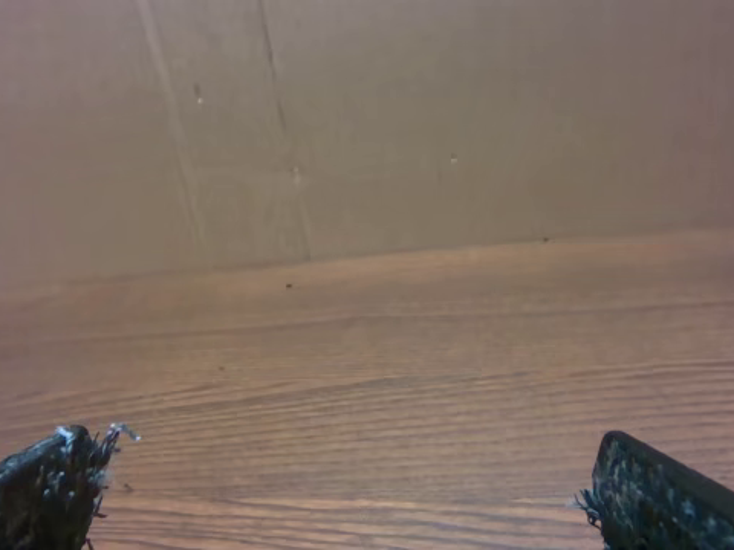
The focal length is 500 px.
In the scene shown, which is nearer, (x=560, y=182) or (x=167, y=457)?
(x=167, y=457)

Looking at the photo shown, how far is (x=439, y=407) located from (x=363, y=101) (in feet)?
1.184

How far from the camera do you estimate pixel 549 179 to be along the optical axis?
0.576 m

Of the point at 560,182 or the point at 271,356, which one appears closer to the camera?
the point at 271,356

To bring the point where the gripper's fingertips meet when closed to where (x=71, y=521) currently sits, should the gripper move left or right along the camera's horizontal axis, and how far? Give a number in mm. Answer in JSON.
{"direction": "left", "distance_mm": 46}

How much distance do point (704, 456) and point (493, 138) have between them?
0.380 metres

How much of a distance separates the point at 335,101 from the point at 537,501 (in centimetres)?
45.6

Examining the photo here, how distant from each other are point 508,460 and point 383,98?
1.342 ft

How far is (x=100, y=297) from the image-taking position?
0.651 meters

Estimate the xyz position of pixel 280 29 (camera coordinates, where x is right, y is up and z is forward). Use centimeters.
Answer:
(-9.6, 27.3, 54.6)

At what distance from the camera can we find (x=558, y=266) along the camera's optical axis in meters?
0.537

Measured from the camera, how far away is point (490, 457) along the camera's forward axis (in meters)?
0.321

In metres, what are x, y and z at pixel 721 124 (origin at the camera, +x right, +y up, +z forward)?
(0.376, 0.160, 0.531)

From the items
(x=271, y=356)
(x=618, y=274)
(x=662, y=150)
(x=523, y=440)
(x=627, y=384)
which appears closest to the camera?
(x=523, y=440)

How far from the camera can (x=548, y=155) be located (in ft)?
1.855

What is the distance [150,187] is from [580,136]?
529 millimetres

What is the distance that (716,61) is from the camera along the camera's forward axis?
1.670 ft

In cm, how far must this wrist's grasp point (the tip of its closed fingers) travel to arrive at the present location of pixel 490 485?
23.9

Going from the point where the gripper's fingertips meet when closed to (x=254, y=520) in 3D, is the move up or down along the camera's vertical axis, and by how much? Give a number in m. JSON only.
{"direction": "down", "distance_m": 0.116}

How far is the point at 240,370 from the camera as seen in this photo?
1.472 ft

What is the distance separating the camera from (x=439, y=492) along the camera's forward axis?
30.2 cm

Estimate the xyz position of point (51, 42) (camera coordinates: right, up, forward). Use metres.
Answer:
(-0.379, 0.280, 0.580)

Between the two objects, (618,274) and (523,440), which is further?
(618,274)

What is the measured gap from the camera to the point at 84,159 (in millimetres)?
637

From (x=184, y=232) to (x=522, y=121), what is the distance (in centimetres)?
44.8

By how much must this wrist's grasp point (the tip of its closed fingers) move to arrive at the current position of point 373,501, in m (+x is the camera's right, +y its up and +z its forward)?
(0.007, -0.104, 0.208)

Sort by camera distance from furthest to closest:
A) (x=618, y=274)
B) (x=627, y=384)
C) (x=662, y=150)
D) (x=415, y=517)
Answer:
(x=662, y=150)
(x=618, y=274)
(x=627, y=384)
(x=415, y=517)
